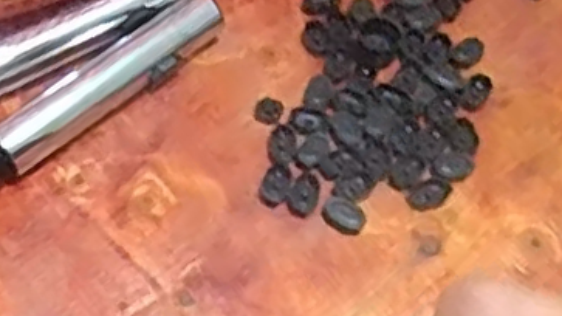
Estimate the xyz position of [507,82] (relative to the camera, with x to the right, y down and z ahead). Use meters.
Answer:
(0.123, -0.041, 0.485)

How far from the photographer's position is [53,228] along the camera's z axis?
1.356 feet

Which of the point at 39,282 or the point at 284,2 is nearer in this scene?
the point at 39,282

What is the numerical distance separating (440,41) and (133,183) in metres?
0.191

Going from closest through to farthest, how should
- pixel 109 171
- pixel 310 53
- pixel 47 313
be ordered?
pixel 47 313 < pixel 109 171 < pixel 310 53

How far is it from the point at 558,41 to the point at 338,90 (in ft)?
0.442

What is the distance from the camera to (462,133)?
465 millimetres

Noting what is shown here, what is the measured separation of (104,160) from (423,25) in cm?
19.6

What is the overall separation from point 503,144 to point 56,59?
24.0 cm

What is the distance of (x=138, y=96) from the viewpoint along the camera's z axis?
457mm

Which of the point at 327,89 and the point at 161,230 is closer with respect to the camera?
the point at 161,230

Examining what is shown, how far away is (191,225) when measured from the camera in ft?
1.394

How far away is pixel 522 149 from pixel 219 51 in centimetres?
17.0

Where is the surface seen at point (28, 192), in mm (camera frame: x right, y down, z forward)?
(-126, 17, 421)

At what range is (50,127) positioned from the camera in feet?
1.391

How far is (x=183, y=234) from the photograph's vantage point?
0.422 m

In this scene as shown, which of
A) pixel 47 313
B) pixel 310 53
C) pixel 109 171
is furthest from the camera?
pixel 310 53

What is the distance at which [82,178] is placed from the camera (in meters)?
0.430

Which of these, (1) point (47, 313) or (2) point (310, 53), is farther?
(2) point (310, 53)

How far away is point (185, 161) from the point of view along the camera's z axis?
0.444 m

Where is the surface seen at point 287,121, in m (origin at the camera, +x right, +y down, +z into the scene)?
(0.003, -0.019, 0.456)

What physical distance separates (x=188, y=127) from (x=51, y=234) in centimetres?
9.2

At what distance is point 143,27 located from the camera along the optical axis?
1.505 ft
